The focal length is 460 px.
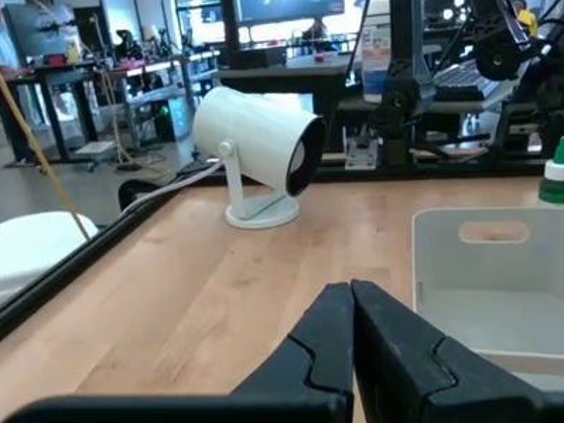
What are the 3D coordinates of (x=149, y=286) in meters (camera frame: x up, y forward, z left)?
(-0.082, 0.510, 0.145)

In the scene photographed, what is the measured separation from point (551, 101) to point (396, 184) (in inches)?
10.34

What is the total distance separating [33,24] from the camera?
3717 millimetres

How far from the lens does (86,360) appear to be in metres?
0.40

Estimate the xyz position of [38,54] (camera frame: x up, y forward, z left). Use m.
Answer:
(1.270, 3.779, 1.962)

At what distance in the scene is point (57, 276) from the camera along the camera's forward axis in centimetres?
53.3

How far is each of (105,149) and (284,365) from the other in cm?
454.2

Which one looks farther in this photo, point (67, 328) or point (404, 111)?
point (404, 111)

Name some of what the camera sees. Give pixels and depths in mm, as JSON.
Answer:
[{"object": "white tray", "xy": [526, 286], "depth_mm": 390}]

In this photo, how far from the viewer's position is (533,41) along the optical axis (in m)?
0.55

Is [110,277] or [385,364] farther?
[110,277]

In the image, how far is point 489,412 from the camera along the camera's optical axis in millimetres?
42

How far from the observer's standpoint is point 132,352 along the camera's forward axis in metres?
0.40

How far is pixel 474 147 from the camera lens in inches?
30.36

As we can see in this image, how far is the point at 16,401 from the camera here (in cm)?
36.3

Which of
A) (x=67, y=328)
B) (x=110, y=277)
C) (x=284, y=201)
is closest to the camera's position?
(x=67, y=328)

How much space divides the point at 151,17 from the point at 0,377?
4.90 meters

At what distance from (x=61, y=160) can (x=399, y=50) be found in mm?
4242
